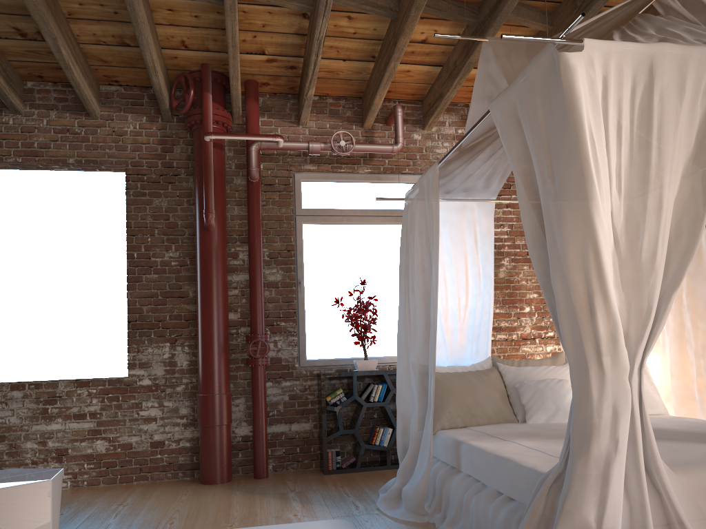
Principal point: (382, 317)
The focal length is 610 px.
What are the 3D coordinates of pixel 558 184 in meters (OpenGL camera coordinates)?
(0.64, 0.49, -2.24)

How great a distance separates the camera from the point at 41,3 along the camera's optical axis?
3734 mm

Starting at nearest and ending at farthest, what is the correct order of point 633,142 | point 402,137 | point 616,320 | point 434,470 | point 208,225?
point 616,320 → point 633,142 → point 434,470 → point 208,225 → point 402,137

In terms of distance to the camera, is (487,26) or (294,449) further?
(294,449)

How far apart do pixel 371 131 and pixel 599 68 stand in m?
3.69

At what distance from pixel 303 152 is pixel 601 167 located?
12.4ft

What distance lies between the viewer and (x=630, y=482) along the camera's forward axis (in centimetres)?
214

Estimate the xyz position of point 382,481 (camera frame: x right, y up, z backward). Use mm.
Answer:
(-2, -1280, -4740)

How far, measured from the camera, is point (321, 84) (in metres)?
5.36

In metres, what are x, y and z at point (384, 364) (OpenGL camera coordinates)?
(0.01, -0.44, -5.64)

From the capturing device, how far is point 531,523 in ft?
7.40

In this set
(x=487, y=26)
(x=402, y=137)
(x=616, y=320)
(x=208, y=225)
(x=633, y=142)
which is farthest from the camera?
(x=402, y=137)

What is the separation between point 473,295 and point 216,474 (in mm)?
2492

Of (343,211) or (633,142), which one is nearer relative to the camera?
(633,142)

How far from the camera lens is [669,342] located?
4.24 metres

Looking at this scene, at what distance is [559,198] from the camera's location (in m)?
2.23

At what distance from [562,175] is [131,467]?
4.31 meters

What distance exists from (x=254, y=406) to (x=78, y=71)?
9.50 feet

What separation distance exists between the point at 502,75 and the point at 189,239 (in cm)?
305

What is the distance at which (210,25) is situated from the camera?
4.41 metres

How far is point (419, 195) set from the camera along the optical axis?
3.89 meters

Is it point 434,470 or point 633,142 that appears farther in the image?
point 434,470

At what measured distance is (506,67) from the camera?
118 inches
